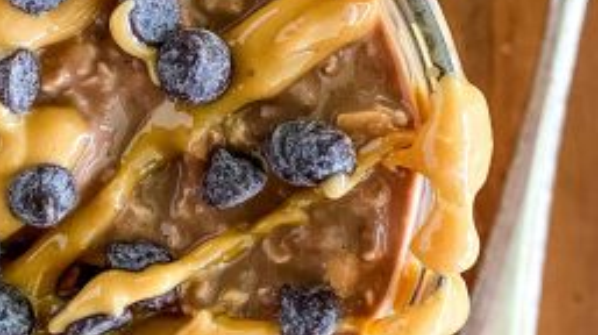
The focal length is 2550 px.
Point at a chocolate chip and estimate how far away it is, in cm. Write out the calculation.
Pixel: (310, 152)
Edges: (266, 150), (354, 154)
Apparent span = √((354 − 266)² + (154 − 150)²) = 88 px
Physical span ≈ 1.1 cm
Depth = focal length × physical span ÷ apparent span = 2550 × 1.1 ÷ 88 = 31.9 cm
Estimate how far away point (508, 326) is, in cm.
36.8
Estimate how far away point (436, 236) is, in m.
0.308
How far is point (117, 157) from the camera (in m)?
0.311
